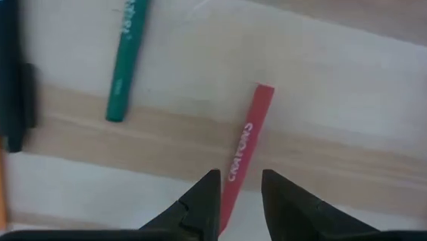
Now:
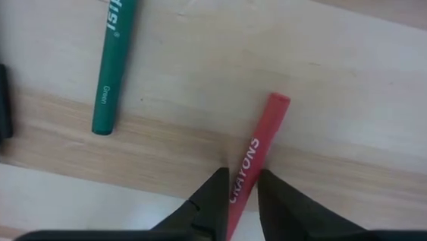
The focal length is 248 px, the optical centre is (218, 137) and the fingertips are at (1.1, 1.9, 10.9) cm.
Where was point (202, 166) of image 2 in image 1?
[203, 149]
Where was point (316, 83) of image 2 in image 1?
[295, 75]
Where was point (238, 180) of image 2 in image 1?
[235, 160]
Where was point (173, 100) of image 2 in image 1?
[175, 92]
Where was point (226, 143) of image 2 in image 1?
[222, 128]
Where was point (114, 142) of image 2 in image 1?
[125, 129]
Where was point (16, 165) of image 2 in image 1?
[36, 152]
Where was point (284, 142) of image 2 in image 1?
[272, 126]
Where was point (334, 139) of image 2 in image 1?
[317, 124]
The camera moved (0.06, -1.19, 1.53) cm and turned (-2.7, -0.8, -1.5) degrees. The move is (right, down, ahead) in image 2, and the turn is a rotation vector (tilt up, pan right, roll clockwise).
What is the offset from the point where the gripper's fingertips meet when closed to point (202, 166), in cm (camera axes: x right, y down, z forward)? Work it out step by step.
In image 1: (203, 149)
Lens distortion: small
With the camera's turn undone = (203, 149) rotated by (2.7, 0.8, 1.5) degrees = (206, 137)
Disparity in y = 137 - 166 = -29 px
Pixels from centre = 137 - 137 = 0 px
Depth = (focal length · move down - pixels from centre · move ahead) / disparity = (248 · (-1.19) - 0 · 1.53) / (-29) = (-295.12 - 0) / (-29) = -295.12 / (-29) = 10.2 cm
Right of the camera = (x - centre x) · depth / focal length = (202 - 218) · 10.2 / 248 = -0.7 cm
Down from the camera = (y - centre y) · depth / focal length = (166 - 137) · 10.2 / 248 = 1.2 cm
From the fingertips = (right, down, depth) - fingertips = (-0.7, 1.2, 10.2) - (1.1, 1.9, 10.9) = (-1.8, -0.7, -0.7) cm
Would closing now pinch that exact spot? yes
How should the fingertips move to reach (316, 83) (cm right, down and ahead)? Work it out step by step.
In image 1: (295, 75)
Lens distortion: small
With the camera's turn undone = (295, 75) rotated by (2.7, 0.8, 1.5) degrees = (302, 64)
Disparity in y = 64 - 83 = -19 px
Pixels from centre = 64 - 137 = -73 px
Depth = (focal length · move down - pixels from centre · move ahead) / disparity = (248 · (-1.19) - (-73) · 1.53) / (-19) = (-295.12 - (-111.69)) / (-19) = -183.43 / (-19) = 9.7 cm
Right of the camera = (x - centre x) · depth / focal length = (316 - 218) · 9.7 / 248 = 3.8 cm
Down from the camera = (y - centre y) · depth / focal length = (83 - 137) · 9.7 / 248 = -2.1 cm
From the fingertips = (right, down, depth) - fingertips = (3.8, -2.1, 9.7) - (1.1, 1.9, 10.9) = (2.7, -4.0, -1.2) cm
Would closing now pinch that exact spot? no
